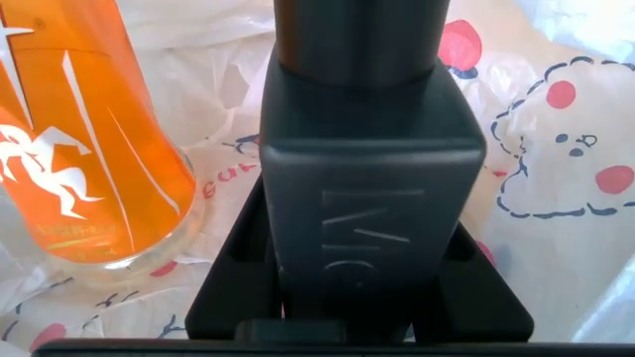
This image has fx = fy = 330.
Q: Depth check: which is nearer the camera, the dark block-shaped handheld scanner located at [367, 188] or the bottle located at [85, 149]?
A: The dark block-shaped handheld scanner.
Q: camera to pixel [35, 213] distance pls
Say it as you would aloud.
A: Thirteen centimetres.
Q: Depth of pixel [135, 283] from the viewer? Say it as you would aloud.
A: Fifteen centimetres.
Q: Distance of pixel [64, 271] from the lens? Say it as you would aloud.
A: Fifteen centimetres.
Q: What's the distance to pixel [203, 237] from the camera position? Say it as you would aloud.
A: Seventeen centimetres.
